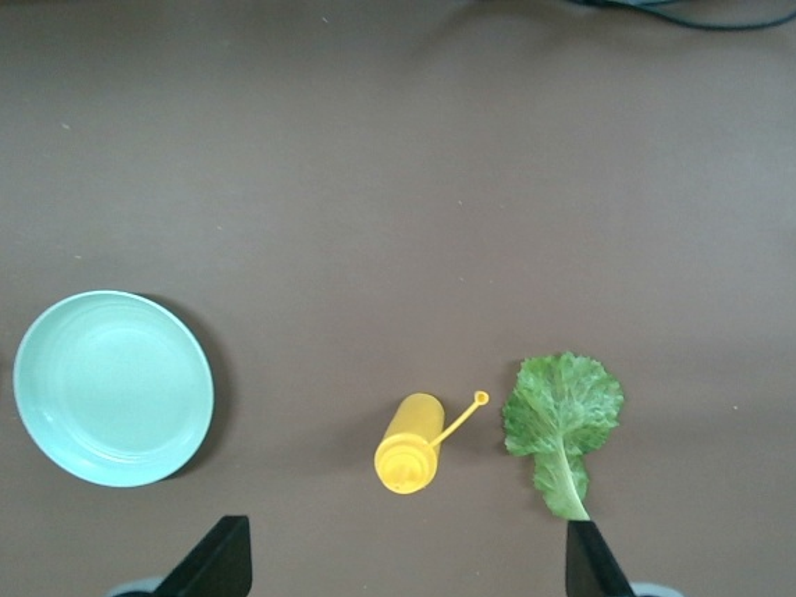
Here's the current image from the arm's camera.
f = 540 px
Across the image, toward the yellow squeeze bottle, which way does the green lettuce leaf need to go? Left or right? left
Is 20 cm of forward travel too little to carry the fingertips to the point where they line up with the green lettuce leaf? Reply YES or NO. YES.
